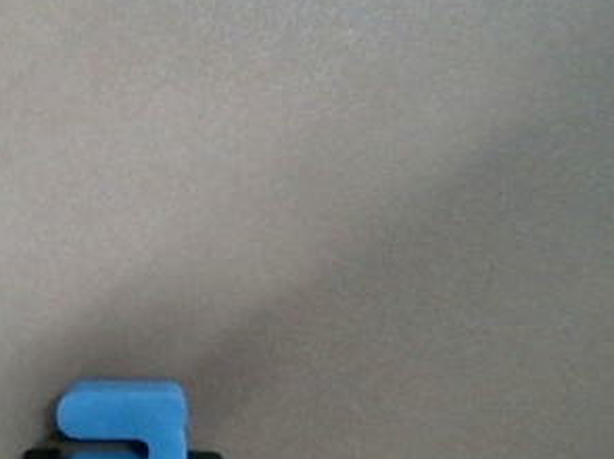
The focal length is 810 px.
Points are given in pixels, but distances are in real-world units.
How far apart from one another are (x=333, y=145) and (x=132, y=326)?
0.168ft

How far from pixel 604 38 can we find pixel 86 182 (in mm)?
102

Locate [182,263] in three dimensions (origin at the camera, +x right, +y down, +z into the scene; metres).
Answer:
(-0.024, 0.007, 0.152)

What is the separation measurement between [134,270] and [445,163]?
0.063 m

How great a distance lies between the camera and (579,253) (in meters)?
0.168

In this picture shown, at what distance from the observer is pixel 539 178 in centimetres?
16.4

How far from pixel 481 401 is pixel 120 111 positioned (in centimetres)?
9.0

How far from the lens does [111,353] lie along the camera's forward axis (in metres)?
0.152

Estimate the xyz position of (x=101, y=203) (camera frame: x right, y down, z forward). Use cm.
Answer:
(-3.9, -0.5, 14.8)

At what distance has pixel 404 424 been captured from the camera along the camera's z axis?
0.165 meters

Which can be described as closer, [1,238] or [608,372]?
[1,238]

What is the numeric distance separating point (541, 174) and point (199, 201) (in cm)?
6.6

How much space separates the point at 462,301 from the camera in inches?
6.46

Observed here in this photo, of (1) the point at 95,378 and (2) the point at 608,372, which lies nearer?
(1) the point at 95,378

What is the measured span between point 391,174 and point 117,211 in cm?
5.2

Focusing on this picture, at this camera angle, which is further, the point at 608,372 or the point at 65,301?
the point at 608,372

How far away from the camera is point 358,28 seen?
0.506 ft

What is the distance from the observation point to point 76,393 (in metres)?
0.145

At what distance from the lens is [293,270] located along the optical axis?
6.17 inches

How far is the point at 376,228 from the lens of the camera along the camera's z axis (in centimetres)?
15.9

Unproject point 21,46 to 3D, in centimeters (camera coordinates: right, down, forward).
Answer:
(-5.2, -3.4, 14.2)
